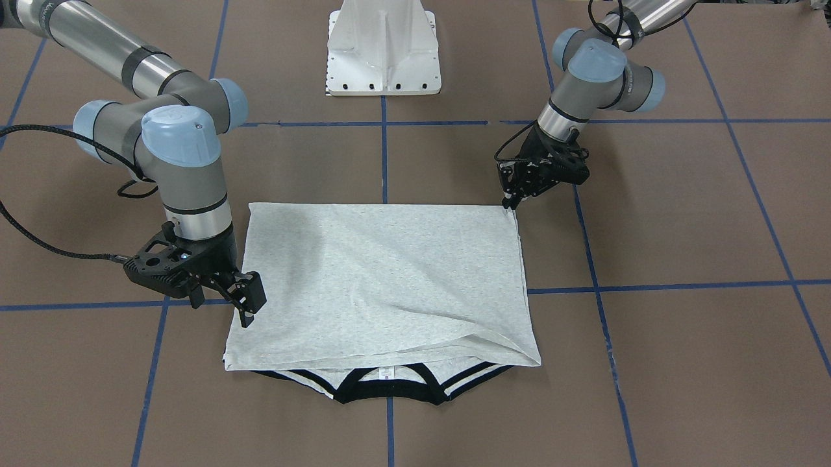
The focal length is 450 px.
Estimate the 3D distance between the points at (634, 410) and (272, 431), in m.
0.609
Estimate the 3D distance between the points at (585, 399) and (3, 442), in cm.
94.0
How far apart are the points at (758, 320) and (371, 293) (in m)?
0.731
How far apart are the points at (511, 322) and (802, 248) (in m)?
0.646
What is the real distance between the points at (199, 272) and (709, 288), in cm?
90.1
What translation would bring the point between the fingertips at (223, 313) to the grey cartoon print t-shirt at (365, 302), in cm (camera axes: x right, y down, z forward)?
20.9, -0.1, 11.0
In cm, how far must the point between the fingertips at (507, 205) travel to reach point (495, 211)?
2.9
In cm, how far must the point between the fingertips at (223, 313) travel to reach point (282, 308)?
12.4
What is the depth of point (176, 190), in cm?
52.0
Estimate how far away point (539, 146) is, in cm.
77.2
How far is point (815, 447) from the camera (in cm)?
75.6
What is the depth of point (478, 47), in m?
1.115
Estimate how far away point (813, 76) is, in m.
1.127
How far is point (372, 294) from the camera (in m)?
0.828
